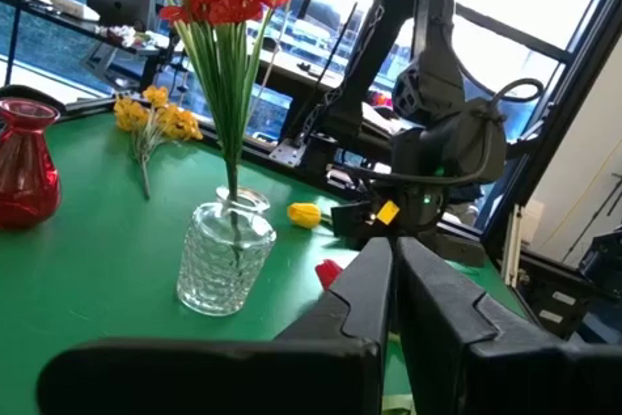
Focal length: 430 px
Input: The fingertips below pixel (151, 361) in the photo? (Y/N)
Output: N
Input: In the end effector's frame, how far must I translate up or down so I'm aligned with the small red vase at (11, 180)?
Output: down by 0.061 metres
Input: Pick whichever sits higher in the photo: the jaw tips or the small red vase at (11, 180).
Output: the small red vase at (11, 180)
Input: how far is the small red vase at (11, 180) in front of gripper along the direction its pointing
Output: 0.232 metres
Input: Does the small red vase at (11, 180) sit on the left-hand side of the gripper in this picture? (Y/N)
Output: Y
